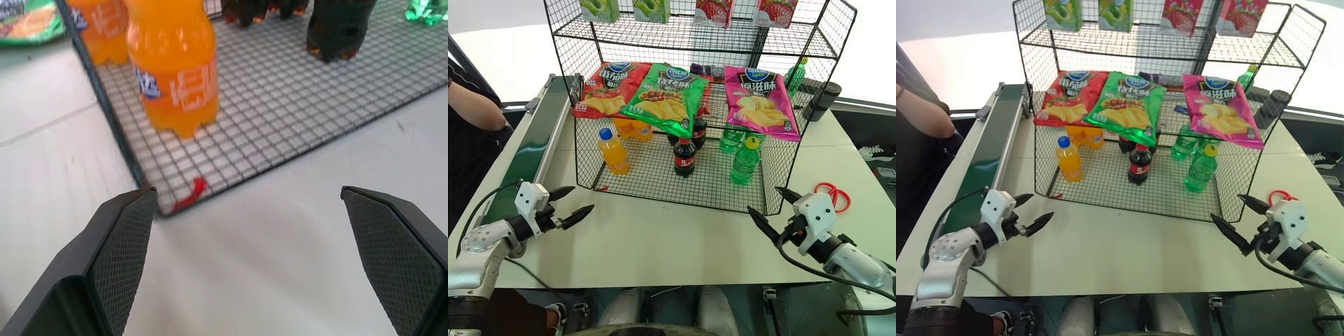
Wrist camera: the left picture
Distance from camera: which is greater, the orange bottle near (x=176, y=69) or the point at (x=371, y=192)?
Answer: I'd go with the orange bottle near (x=176, y=69).
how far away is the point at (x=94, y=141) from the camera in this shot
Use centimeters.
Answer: Approximately 24.0 centimeters.
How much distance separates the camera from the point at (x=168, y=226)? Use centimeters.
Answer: The point at (x=168, y=226) sits about 18.5 centimeters away.
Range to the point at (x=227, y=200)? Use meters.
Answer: Around 0.196 meters.
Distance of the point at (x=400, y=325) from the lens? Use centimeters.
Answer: 7.0 centimeters.
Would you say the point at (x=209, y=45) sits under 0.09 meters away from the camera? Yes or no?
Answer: no
